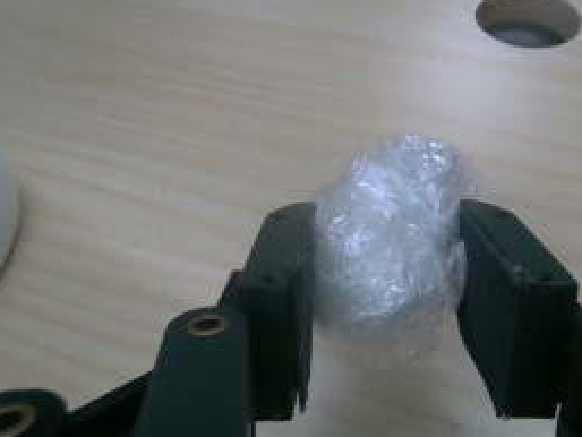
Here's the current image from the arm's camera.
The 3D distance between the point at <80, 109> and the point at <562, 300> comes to 21cm.
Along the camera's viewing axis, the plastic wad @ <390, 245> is 10cm out.
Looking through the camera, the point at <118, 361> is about 15cm away.
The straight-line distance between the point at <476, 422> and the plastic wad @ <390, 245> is 7cm.
